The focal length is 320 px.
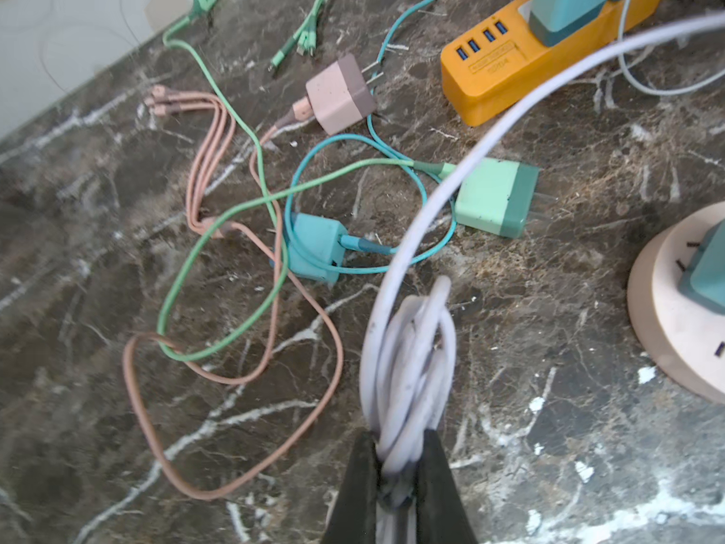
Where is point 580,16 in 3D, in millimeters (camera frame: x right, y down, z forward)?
(137, -150, 184)

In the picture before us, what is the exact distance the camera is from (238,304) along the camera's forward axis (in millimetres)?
270

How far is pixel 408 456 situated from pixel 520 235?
0.176 m

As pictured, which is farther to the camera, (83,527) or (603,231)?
(83,527)

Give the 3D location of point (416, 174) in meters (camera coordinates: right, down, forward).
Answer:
(0.043, -0.071, 0.244)

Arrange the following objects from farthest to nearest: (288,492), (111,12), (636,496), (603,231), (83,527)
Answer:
(111,12) → (83,527) → (288,492) → (603,231) → (636,496)

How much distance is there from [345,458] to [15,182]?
464mm

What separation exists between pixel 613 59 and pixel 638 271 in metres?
0.152

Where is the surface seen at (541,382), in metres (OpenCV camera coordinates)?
(0.110, 0.064, 0.188)

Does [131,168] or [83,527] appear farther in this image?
[131,168]

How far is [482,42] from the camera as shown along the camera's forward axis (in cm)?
21.6

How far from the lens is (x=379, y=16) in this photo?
289 millimetres

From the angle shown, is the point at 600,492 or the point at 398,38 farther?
the point at 398,38

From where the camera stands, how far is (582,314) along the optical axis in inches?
7.37

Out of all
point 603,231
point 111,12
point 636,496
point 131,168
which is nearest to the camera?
point 636,496

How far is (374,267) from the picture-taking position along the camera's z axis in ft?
0.782

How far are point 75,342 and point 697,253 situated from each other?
1.515 feet

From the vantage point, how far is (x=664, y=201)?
0.184 metres

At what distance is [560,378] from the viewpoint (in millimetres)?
185

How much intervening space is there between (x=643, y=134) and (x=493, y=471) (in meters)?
0.228

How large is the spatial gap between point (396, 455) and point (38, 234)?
0.450 metres

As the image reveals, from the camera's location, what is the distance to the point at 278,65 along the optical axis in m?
0.312

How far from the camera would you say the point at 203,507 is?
24.2cm
